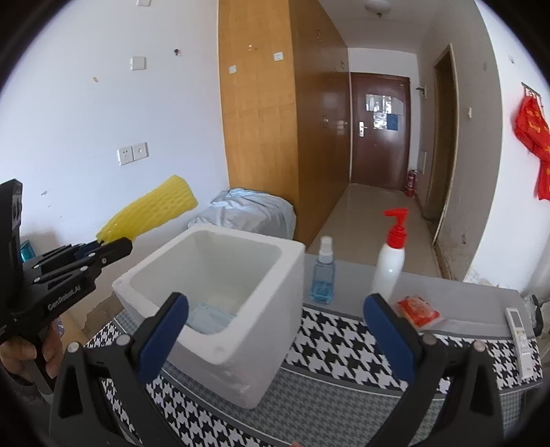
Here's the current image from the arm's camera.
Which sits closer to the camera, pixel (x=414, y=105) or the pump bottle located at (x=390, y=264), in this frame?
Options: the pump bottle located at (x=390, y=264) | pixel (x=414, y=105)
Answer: the pump bottle located at (x=390, y=264)
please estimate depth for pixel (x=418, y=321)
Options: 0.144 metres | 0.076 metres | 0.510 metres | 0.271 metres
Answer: 0.271 metres
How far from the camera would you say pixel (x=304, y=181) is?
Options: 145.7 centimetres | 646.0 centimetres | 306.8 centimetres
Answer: 145.7 centimetres
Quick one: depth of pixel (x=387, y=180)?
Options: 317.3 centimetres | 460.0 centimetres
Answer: 317.3 centimetres
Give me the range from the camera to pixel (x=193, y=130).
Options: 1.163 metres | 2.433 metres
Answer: 1.163 metres
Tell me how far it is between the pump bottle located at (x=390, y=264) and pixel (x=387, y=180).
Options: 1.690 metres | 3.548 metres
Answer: 3.548 metres
